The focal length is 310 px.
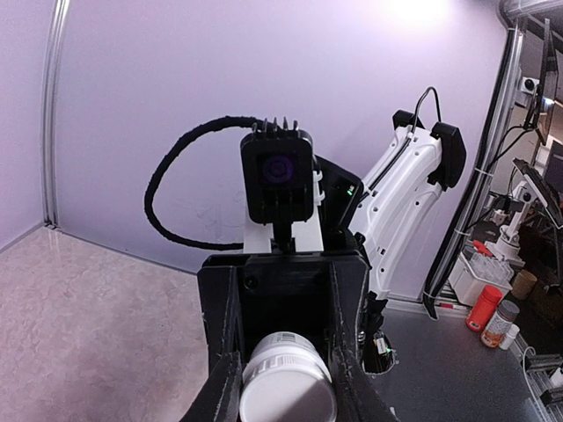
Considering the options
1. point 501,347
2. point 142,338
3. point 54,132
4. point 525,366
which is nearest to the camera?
point 142,338

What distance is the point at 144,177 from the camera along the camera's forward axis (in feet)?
2.17

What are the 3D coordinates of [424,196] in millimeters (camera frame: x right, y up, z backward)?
(200, 21, -408)

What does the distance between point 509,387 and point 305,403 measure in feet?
2.19

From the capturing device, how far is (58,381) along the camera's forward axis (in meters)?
0.31

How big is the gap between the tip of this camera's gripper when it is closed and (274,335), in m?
0.02

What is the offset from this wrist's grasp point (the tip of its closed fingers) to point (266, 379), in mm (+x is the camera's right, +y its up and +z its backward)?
(-6, 4, 16)

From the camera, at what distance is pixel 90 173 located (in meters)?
0.67

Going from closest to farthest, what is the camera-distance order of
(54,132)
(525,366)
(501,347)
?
(525,366) < (501,347) < (54,132)

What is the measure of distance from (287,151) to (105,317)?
48.8cm

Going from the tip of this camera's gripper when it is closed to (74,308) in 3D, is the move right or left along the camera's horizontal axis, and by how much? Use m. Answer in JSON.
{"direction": "left", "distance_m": 0.370}

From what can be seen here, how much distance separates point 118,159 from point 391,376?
72.9cm

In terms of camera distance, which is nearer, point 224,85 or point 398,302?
point 224,85

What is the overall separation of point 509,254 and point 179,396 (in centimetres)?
127.0

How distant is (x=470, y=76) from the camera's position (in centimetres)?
52.9

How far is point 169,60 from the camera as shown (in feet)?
1.86

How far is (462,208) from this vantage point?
2.023 ft

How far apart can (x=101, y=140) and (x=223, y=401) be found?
737mm

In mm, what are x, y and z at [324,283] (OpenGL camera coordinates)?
(23, -40, -169)

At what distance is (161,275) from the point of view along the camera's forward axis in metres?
0.61

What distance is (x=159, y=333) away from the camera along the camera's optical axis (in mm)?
463

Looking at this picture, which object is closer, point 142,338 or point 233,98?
point 142,338

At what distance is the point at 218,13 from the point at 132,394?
68.1 centimetres

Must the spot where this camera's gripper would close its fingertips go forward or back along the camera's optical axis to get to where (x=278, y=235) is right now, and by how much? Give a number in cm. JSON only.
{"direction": "forward", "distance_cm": 8.4}

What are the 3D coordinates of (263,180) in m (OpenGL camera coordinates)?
(-0.009, 0.015, -0.150)

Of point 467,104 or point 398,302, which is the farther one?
point 398,302

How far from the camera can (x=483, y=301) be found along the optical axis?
0.61 metres
